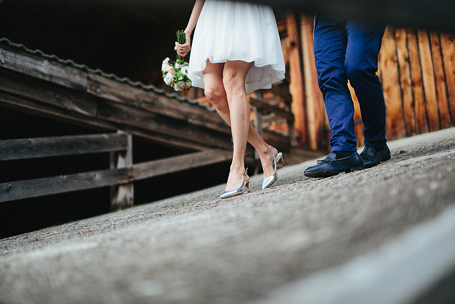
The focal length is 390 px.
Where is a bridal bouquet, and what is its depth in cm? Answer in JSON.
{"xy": [176, 69], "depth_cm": 222.3}
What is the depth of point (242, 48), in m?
1.74
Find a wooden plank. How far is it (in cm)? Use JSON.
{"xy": [154, 103], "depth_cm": 349.6}
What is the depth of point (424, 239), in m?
0.78
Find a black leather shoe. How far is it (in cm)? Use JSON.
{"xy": [335, 166], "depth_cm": 166.2}
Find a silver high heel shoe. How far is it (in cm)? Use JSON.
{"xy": [275, 176], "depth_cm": 185.0}
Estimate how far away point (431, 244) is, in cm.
76.6
